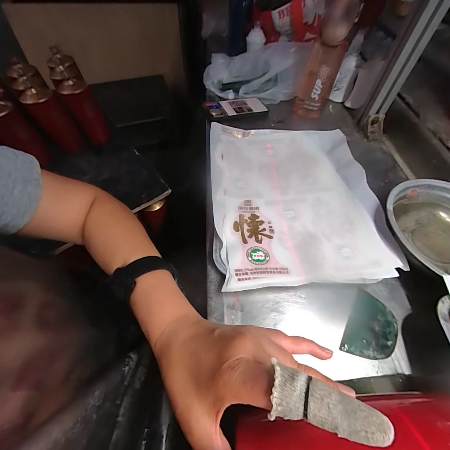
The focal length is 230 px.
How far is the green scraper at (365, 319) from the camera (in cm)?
29.7
